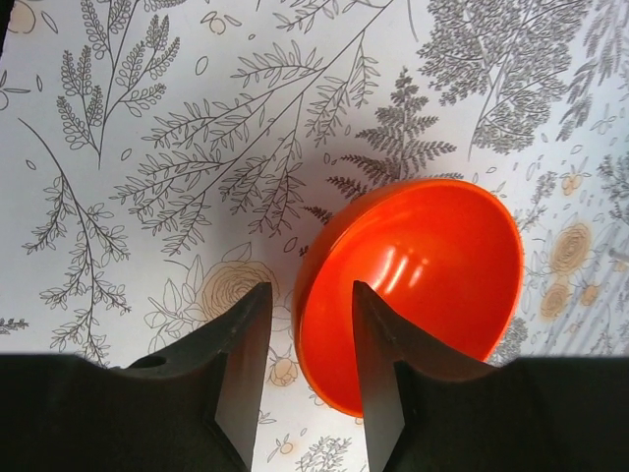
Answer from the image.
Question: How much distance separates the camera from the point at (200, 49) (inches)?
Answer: Approximately 6.0 in.

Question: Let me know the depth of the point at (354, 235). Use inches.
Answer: I'd say 7.1 in.

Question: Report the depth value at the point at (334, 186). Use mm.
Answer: About 194 mm.

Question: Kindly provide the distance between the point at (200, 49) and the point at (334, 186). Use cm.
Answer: The distance is about 8.5 cm.

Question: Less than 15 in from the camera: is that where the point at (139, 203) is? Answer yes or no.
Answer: Yes

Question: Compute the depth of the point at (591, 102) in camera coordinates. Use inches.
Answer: Estimated at 9.4 in.

